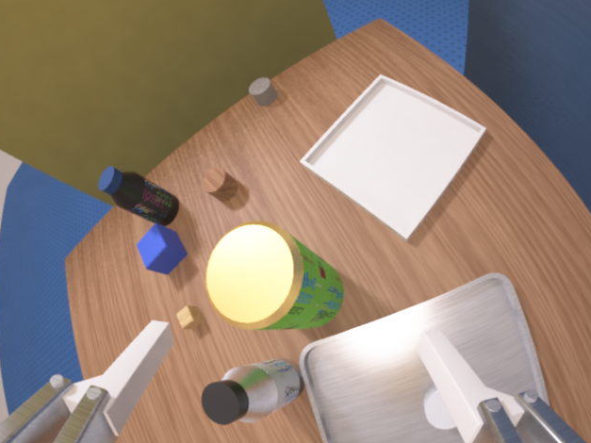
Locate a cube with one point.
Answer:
[189,317]

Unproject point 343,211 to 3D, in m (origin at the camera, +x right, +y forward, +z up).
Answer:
(0.047, 0.293, 0.010)

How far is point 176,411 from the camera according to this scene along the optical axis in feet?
0.932

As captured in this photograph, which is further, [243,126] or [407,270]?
[243,126]

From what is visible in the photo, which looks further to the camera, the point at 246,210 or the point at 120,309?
the point at 120,309

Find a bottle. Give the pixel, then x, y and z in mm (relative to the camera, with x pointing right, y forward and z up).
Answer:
(253, 391), at (-29, 179, -115)

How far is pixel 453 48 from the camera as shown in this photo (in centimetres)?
135.6

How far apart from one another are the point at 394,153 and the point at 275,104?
0.174 m

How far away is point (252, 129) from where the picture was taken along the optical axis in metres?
0.374

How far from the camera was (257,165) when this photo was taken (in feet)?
1.149

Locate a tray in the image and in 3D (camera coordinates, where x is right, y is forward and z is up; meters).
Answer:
(393, 383), at (0.084, 0.222, -0.138)

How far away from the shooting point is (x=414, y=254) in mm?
255

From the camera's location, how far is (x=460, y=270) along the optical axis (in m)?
0.235

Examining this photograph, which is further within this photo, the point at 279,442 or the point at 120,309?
the point at 120,309

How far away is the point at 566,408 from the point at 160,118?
0.802 meters

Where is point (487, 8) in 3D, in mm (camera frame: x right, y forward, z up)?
(344, 368, 388)

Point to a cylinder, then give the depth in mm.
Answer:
[437,410], 178 mm

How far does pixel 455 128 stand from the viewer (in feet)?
0.899

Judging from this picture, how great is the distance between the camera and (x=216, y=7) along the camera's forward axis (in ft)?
1.464

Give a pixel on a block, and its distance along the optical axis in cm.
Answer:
(161, 249), 31.1 cm

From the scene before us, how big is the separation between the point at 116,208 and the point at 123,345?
0.219 m

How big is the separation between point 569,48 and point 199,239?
603 mm

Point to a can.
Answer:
(270, 280)
